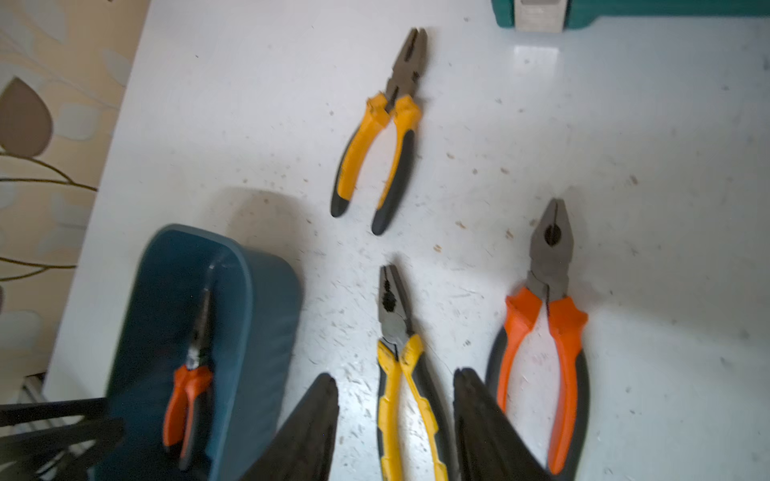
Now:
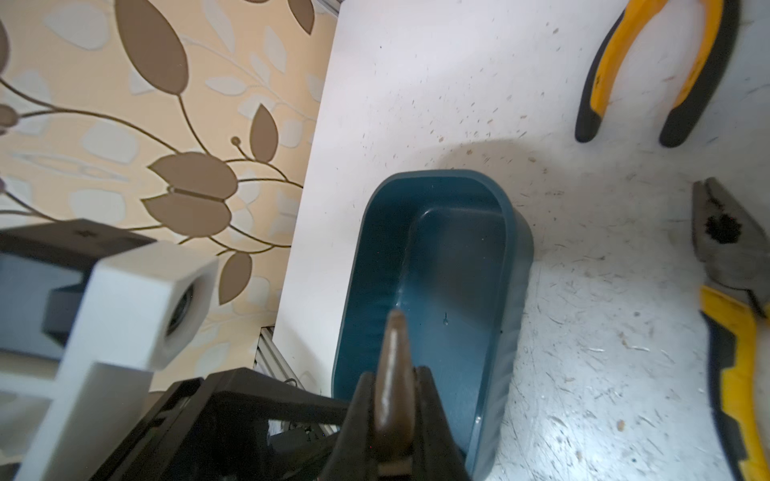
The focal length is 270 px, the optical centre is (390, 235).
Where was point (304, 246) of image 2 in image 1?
[95, 270]
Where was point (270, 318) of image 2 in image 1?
[40, 362]
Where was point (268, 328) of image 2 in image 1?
[39, 376]
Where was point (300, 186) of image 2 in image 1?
[92, 190]
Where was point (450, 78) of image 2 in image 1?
[255, 122]
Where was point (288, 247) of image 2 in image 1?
[71, 267]
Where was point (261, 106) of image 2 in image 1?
[19, 81]
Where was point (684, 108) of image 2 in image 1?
[384, 210]
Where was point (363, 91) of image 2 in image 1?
[175, 101]
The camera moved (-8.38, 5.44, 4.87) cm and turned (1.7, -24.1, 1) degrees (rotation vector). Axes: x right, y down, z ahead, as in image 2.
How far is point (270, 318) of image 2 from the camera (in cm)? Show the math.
Match in image 1: (40, 362)
Lens distortion: small, but non-square pixels can throw off triangulation
Depth ≈ 65.6 cm
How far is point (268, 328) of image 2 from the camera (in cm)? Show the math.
Match in image 1: (39, 376)
Lens distortion: small, but non-square pixels can throw off triangulation
Depth ≈ 65.2 cm
